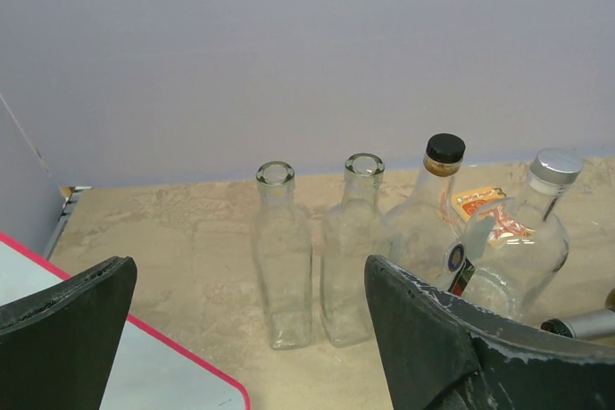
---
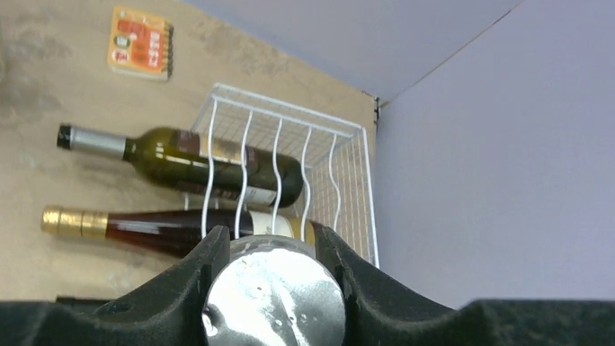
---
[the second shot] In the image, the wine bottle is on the left.
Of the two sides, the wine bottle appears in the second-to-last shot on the right.
